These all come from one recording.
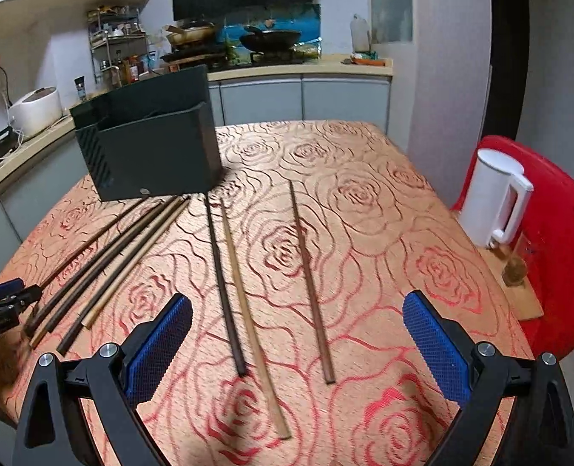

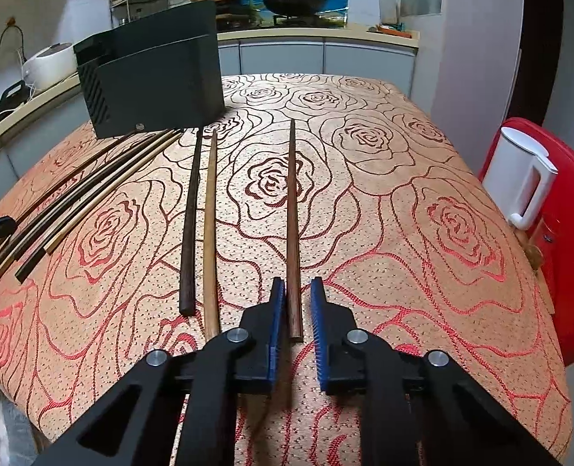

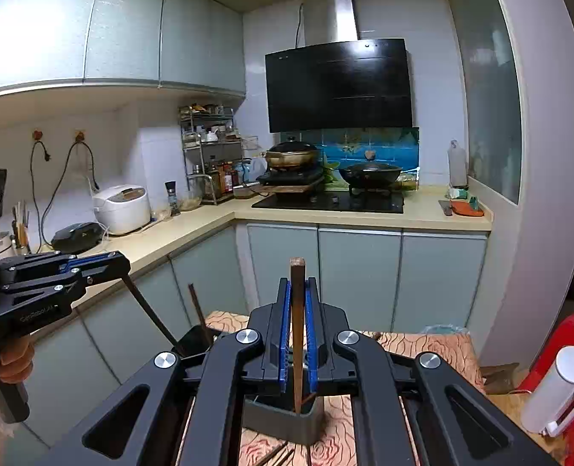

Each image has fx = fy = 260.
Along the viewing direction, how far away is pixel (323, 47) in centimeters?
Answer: Around 121.7 cm
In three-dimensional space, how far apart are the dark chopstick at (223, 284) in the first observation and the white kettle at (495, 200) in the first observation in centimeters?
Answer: Around 60.2 cm
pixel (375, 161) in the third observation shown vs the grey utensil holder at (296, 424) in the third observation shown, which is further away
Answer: Pixel (375, 161) in the third observation shown
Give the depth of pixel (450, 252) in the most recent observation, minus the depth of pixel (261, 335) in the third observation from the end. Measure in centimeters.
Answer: 75.2 cm
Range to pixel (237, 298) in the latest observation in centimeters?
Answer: Around 139.8 cm
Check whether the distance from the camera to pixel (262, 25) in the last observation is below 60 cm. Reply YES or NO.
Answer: NO
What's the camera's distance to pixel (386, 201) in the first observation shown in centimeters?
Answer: Around 29.9 cm
